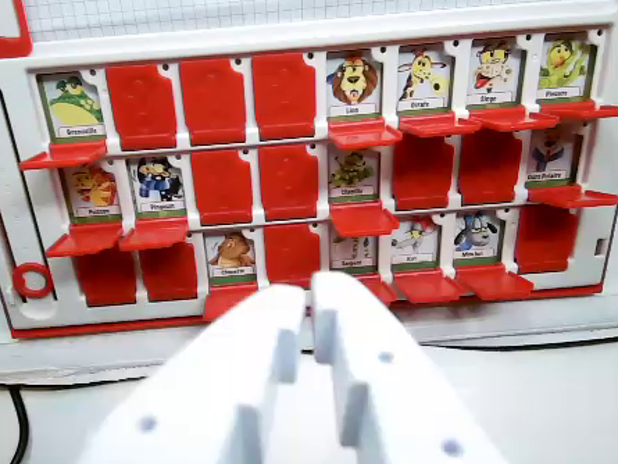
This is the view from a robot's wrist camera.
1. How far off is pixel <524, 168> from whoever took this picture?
roughly 24.7 centimetres
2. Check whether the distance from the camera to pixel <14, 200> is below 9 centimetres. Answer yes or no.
no
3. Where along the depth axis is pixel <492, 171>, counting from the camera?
roughly 24.5 centimetres
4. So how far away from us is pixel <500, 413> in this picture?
roughly 26.6 centimetres
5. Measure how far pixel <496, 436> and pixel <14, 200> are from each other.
roughly 26.9 centimetres
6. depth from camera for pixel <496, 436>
roughly 25.9 centimetres
